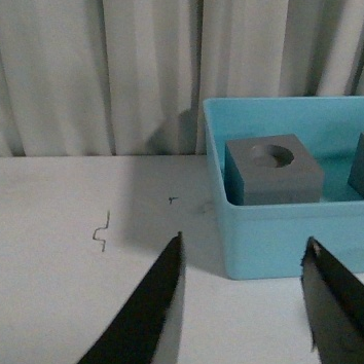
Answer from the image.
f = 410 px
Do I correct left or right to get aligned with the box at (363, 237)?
right
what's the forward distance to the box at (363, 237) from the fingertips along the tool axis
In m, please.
0.229
